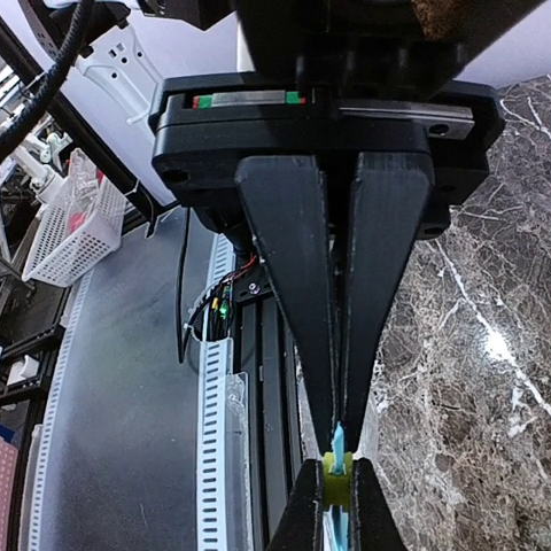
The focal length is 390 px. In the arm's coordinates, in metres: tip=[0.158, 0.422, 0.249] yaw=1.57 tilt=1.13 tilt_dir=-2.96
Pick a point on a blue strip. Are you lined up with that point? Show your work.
Blue strip: at (338, 445)
Going straight down, the gripper lands at: (337, 476)
Offset right in the picture ≈ 0.003 m
Offset up in the picture ≈ 0.007 m
Picture right, in the arm's axes = (cos(yaw), sin(yaw)) = (cos(1.57), sin(1.57)) = (0.001, 1.000)
Picture up, in the arm's axes = (-sin(yaw), cos(yaw)) = (-1.000, 0.001)
Move = offset right * picture right + offset up * picture up = 0.003 * (0.001, 1.000) + 0.007 * (-1.000, 0.001) = (-0.007, 0.003) m
Goal = tip + move = (0.158, 0.422) + (-0.007, 0.003) = (0.151, 0.425) m
Length of the move = sqrt((-0.007)^2 + 0.003^2) = 0.008 m
Lined up (within 0.02 m)? 0.008 < 0.02, so yes
